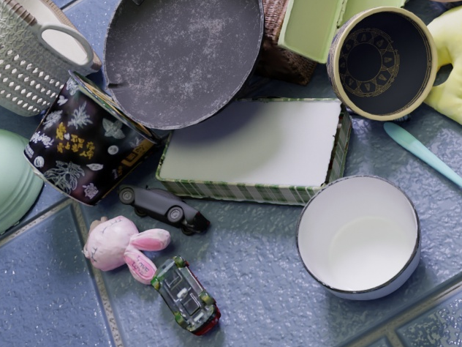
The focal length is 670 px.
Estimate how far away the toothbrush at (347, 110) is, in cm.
74.8
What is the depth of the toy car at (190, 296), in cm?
68.2
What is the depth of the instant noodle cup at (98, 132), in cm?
77.9
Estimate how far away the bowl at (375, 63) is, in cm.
69.2
